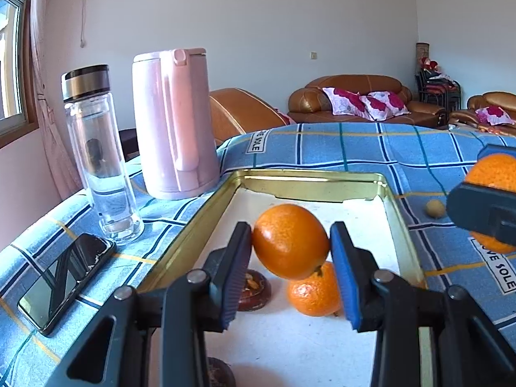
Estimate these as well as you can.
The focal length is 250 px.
[request] How much jaw opening does the orange at (289,239) require, in inches? Format: JSON
[reply] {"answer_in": 1.3}
[request] Find the distance between the tray at (296,365) and the orange at (289,239). I need it in inches. Format: JSON
[reply] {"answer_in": 4.0}
[request] How far is the orange at (289,239) from me, looking through this camera, in inches? Format: JSON
[reply] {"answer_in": 4.4}
